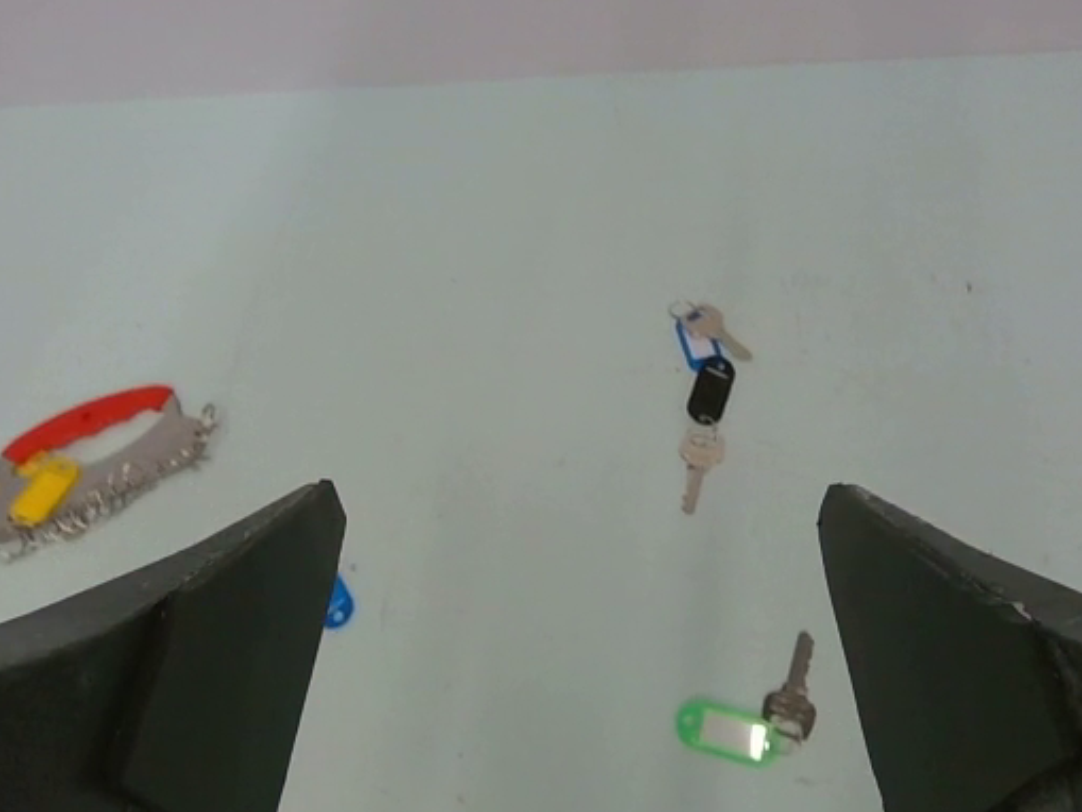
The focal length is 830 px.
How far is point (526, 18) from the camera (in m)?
0.656
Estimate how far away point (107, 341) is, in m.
0.612
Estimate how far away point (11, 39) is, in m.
0.754
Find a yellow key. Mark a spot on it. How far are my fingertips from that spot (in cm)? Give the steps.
Where the fingertips would meet: at (579, 501), depth ~ 14.9 cm
Yellow key: at (54, 475), depth ~ 53.5 cm
Forward = object depth - fingertip depth = 53.5 - 14.9 = 38.6 cm
Right of the fingertips ~ -34.5 cm
Down from the fingertips ~ 2.7 cm
Total distance = sqrt(forward**2 + right**2 + down**2) = sqrt(38.6**2 + (-34.5)**2 + 2.7**2) = 51.8 cm
